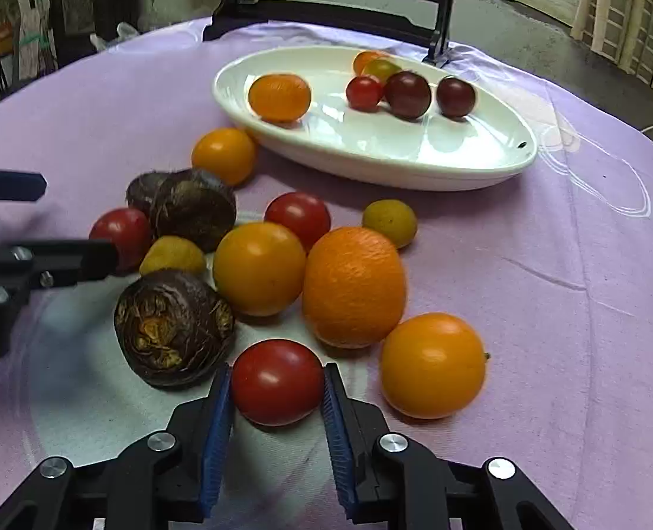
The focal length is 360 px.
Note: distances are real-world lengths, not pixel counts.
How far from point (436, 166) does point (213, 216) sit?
111 mm

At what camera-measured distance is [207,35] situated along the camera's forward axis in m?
0.47

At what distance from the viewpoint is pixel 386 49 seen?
0.45 meters

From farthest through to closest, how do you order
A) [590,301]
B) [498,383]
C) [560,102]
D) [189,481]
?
[560,102], [590,301], [498,383], [189,481]

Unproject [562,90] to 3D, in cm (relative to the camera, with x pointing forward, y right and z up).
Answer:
(43.7, 38.1, 27.5)

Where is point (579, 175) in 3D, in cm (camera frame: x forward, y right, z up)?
(27.0, 23.6, 8.4)

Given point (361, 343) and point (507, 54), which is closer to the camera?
point (361, 343)

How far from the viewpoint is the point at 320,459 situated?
113 millimetres

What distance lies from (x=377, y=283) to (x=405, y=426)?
0.05 metres

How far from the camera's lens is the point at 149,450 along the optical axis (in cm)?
6.6

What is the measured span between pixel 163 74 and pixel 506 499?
1.462 ft

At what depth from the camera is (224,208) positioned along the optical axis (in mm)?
159

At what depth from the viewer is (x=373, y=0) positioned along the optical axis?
909 millimetres

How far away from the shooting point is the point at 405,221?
0.17m

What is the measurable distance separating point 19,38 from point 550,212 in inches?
84.63

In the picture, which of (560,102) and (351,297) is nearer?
(351,297)

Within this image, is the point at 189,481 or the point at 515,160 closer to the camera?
the point at 189,481

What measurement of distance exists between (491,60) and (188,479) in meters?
0.63

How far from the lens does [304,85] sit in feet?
0.76

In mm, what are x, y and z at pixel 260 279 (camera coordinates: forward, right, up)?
(128, -23, -5)

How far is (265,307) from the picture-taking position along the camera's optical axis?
134 millimetres

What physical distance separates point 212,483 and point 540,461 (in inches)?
5.04

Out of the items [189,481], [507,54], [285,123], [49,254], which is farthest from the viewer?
[507,54]
